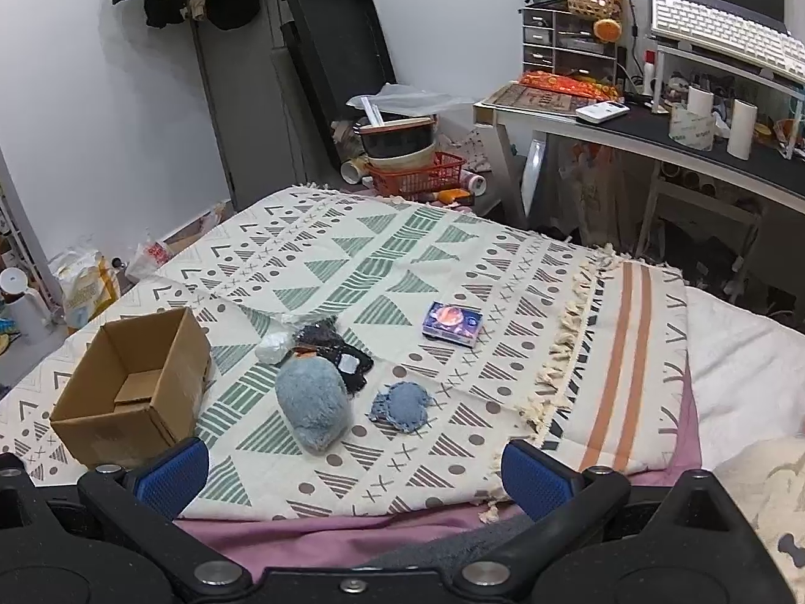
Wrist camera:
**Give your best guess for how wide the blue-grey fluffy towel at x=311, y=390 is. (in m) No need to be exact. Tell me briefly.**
Around 0.07m across.

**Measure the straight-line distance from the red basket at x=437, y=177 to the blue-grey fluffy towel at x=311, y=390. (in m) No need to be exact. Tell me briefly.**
Close to 0.65m.

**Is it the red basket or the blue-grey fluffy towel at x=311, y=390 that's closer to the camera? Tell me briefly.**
That would be the blue-grey fluffy towel.

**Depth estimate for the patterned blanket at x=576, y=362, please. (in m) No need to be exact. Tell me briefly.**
I'd estimate 0.52m.

